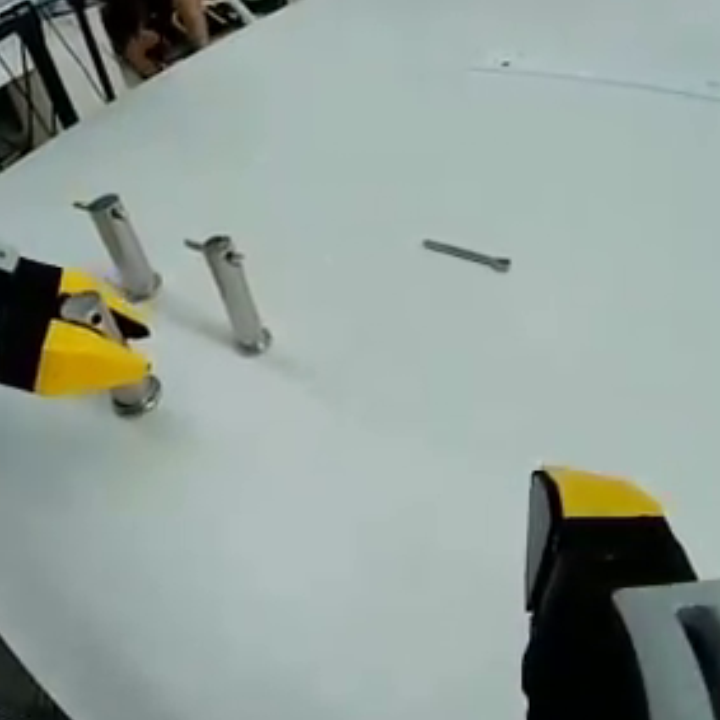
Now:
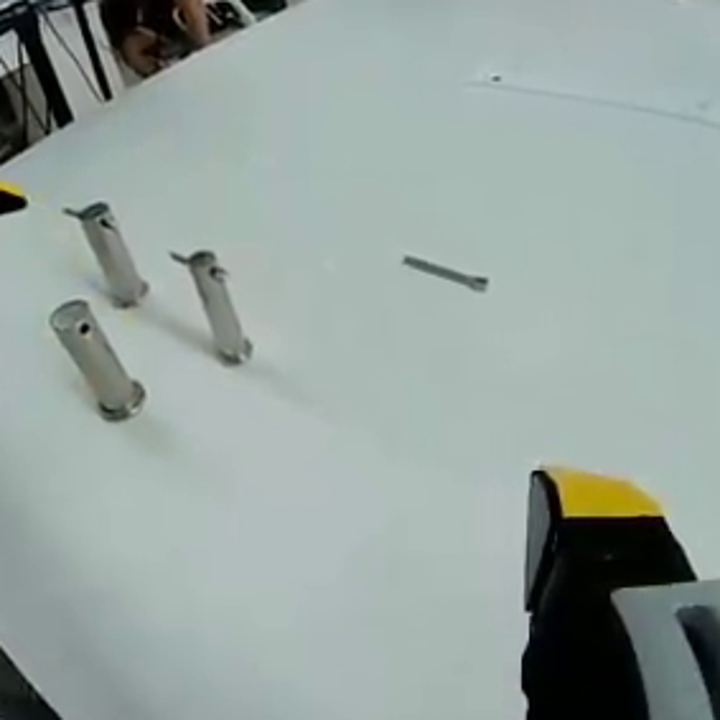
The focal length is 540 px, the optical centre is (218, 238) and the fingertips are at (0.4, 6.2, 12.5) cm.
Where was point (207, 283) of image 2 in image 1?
[223, 269]
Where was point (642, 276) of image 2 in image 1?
[658, 253]
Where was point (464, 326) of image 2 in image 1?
[481, 310]
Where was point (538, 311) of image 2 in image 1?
[551, 293]
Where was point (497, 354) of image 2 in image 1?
[518, 336]
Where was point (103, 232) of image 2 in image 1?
[113, 224]
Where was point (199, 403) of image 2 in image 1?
[217, 394]
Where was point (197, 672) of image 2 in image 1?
[218, 673]
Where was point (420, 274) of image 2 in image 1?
[439, 256]
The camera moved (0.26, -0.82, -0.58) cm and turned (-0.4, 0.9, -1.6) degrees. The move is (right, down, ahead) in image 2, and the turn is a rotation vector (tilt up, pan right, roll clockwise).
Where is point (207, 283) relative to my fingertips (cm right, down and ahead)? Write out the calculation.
In image 1: (223, 269)
Lens distortion: small
Without the rotation = (223, 269) rotated by (0.4, -0.9, 1.6) degrees = (214, 265)
Shift in y = 265 - 283 = -18 px
Pixels from centre = 265 - 238 = 27 px
Depth = (focal length * move down - pixels from centre * move ahead) / shift = (540 * (-0.82) - 27 * (-0.58)) / (-18) = (-442.8 - (-15.66)) / (-18) = -427.14 / (-18) = 23.7 cm
Right of the camera = (x - centre x) * depth / focal length = (207 - 218) * 23.7 / 540 = -0.5 cm
Down from the camera = (y - centre y) * depth / focal length = (283 - 238) * 23.7 / 540 = 2.0 cm
From the fingertips = (right, down, depth) - fingertips = (-0.5, 2.0, 23.7) - (0.4, 6.2, 12.5) = (-0.9, -4.2, 11.2) cm
Is that point where the fingertips would close? no
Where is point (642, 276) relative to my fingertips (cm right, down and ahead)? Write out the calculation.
In image 1: (658, 253)
Lens distortion: too large to triangulate
Depth ~ 23.0 cm
Right of the camera ~ 23.4 cm
Down from the camera ~ 2.1 cm
From the fingertips = (right, down, depth) - fingertips = (23.4, 2.1, 23.0) - (0.4, 6.2, 12.5) = (23.0, -4.1, 10.5) cm
Is that point where the fingertips would close? no
